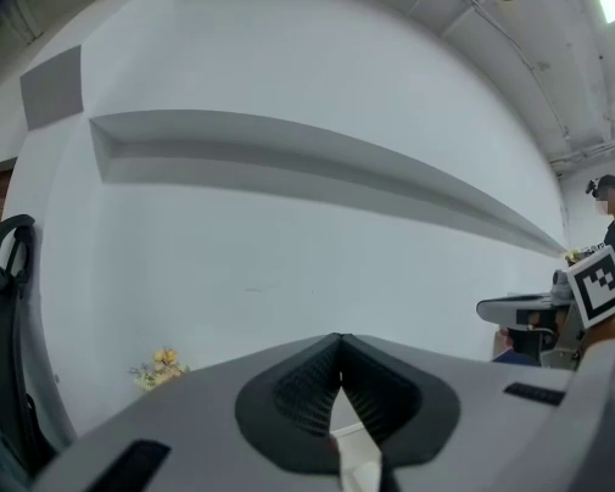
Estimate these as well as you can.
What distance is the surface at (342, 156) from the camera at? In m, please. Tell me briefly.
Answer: Roughly 0.552 m from the viewpoint.
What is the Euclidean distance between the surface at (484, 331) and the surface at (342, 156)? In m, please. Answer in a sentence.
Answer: My estimate is 1.236 m.
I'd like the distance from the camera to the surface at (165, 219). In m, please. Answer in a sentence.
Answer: It's 0.483 m away.
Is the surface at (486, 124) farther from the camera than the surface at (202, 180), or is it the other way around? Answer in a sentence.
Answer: The surface at (486, 124) is the farther one.
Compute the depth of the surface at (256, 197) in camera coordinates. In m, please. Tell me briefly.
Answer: 0.546 m.
